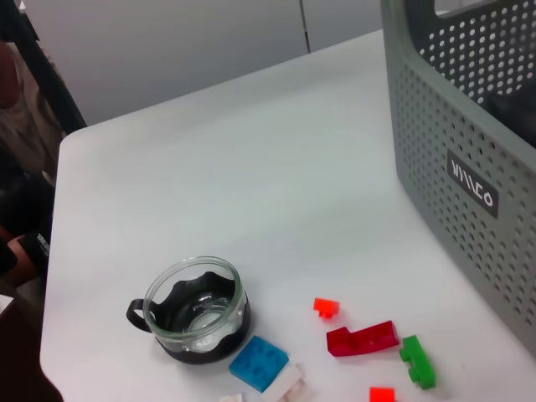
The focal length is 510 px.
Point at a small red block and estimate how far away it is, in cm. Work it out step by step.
Position in the image: (327, 307)
Endpoints: (313, 306), (338, 311)
Size in the image = √((338 − 313)² + (311 − 306)²) = 25 px
Actual size ≈ 2.0 cm
Depth = focal length × actual size ÷ size in the image = 510 × 2.0 ÷ 25 = 40.8 cm
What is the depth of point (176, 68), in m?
0.81
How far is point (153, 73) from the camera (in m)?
0.81
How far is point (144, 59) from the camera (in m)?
0.79
